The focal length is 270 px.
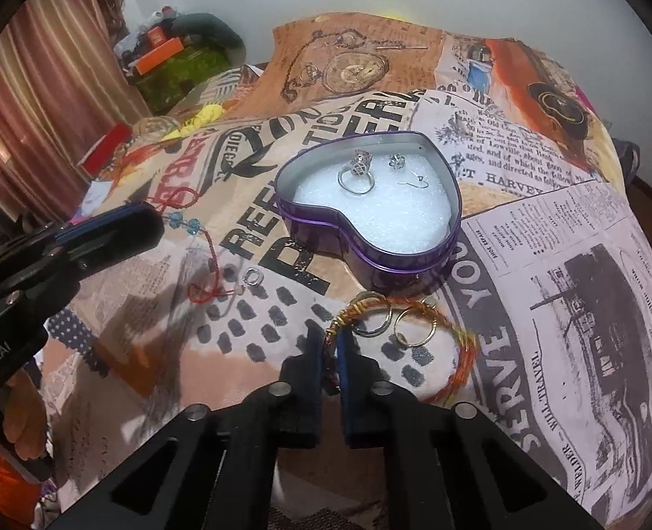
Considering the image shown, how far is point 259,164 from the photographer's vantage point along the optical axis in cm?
19.9

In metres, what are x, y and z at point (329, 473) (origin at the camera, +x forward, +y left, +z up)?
(0.080, -0.002, -0.079)

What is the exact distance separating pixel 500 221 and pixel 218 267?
0.17 meters

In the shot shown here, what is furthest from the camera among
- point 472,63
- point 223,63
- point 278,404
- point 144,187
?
point 223,63

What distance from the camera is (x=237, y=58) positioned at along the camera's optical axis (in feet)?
4.13

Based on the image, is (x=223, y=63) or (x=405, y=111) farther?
(x=223, y=63)

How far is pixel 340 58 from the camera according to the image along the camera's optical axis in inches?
16.28

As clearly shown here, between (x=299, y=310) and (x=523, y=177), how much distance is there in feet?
0.61

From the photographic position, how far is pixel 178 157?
25.1 centimetres

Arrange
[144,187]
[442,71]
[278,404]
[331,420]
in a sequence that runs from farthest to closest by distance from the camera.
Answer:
[442,71], [144,187], [331,420], [278,404]

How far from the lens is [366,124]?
20.1 centimetres

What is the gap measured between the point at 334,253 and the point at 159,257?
0.434 ft

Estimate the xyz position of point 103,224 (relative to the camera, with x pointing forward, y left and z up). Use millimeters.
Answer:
(72, 80, 15)

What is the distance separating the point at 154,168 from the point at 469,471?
1.173 feet

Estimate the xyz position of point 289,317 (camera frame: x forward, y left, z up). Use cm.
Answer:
(12.6, 1.7, -2.5)

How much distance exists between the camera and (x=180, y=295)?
0.14 m

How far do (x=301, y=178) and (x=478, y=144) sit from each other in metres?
0.14

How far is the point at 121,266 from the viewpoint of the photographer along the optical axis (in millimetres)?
177

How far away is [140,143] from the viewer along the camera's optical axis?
680 millimetres

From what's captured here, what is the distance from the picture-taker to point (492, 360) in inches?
3.88

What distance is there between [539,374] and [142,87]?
1.91 metres

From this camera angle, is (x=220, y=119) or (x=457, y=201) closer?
(x=457, y=201)

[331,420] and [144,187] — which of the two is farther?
[144,187]
